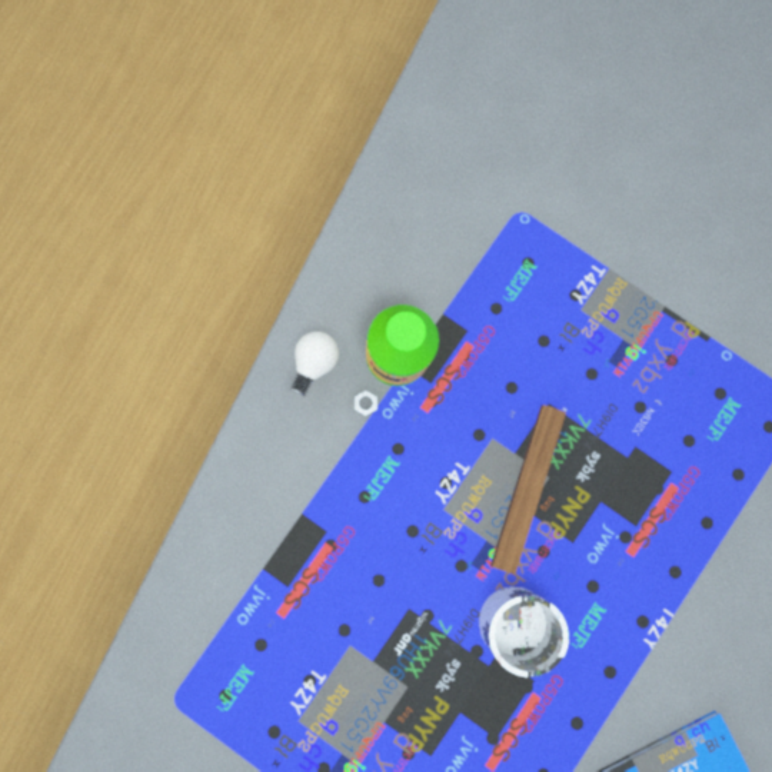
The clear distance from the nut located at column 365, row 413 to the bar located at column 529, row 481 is 13.9 centimetres.
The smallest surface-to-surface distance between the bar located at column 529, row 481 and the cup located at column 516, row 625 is 1.1 centimetres.
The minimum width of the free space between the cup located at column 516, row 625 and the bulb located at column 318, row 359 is 23.9 centimetres.
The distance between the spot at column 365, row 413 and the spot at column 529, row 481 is 15.7 centimetres.
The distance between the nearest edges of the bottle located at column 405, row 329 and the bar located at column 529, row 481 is 10.9 centimetres.
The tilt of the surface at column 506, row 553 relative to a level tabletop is 1°.
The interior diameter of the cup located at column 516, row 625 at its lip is 5.6 centimetres.
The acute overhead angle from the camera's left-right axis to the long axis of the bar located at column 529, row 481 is 71°.
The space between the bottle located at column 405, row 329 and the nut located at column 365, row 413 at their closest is 1.5 centimetres.
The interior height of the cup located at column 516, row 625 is 5.7 centimetres.
